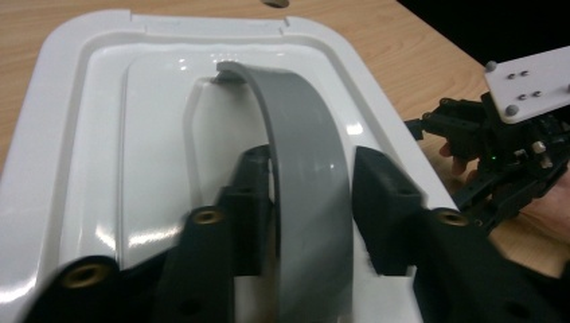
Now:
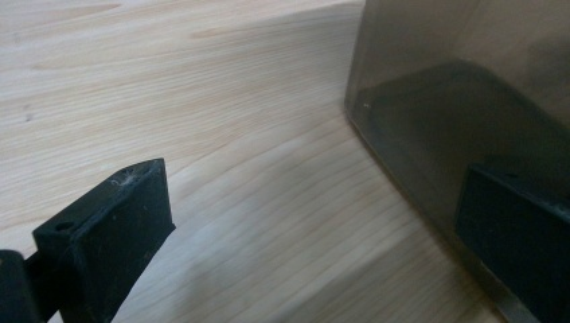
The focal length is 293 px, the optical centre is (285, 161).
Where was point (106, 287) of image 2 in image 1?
on the gripper
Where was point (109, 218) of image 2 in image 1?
on the gripper
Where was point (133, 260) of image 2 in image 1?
on the gripper
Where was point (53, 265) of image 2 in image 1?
on the gripper
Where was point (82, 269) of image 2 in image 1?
on the gripper
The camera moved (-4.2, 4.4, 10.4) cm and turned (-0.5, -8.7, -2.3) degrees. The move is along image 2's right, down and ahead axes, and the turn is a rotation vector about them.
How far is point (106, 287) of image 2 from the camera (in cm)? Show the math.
In image 1: it moves with the camera, so can't triangulate
Estimated depth ~ 6.4 cm
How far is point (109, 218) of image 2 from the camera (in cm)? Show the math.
In image 1: it moves with the camera, so can't triangulate
Estimated depth ~ 6.4 cm
